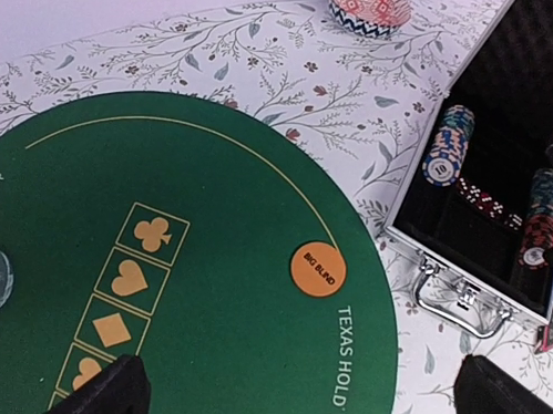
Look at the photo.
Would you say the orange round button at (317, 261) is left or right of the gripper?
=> Right.
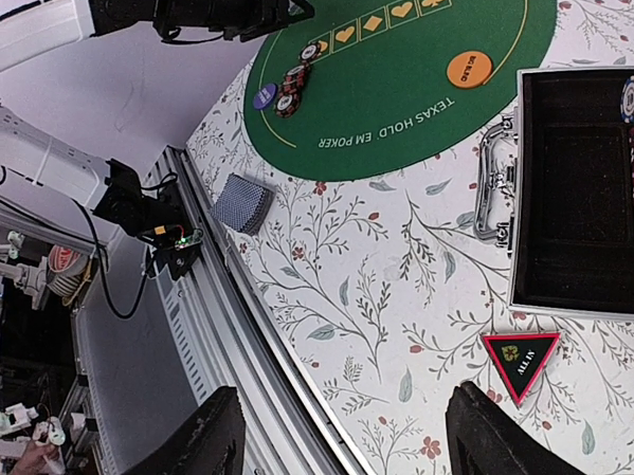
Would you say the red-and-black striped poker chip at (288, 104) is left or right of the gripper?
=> Left.
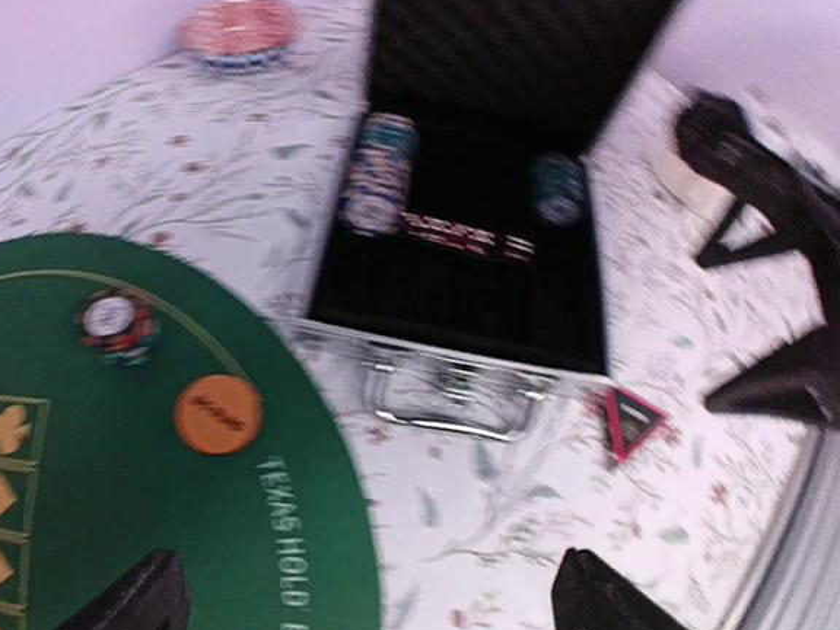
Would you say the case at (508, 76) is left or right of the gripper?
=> Right.
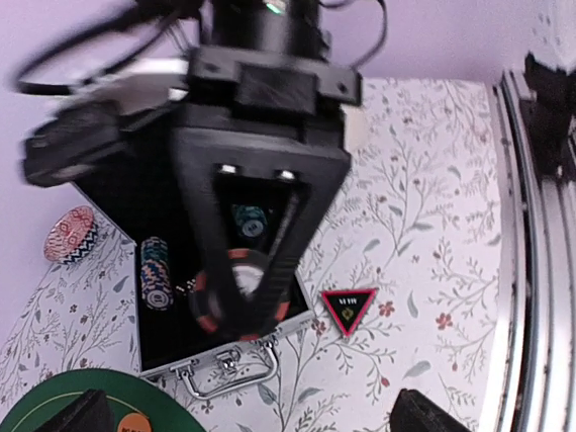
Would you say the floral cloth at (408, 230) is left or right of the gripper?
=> Right.
